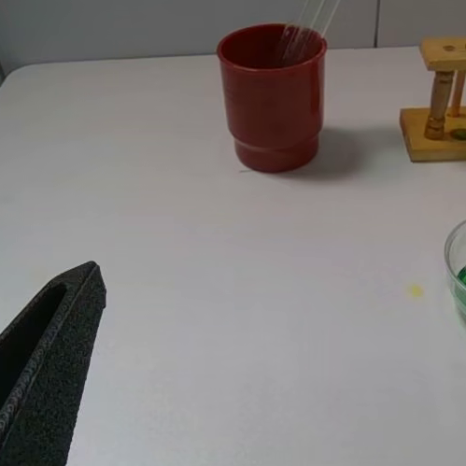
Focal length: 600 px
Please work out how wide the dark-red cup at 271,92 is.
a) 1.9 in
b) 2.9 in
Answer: b
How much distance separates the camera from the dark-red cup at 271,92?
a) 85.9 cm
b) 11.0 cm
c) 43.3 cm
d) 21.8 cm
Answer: c
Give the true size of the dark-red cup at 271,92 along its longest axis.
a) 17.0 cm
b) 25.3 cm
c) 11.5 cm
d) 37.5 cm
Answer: c
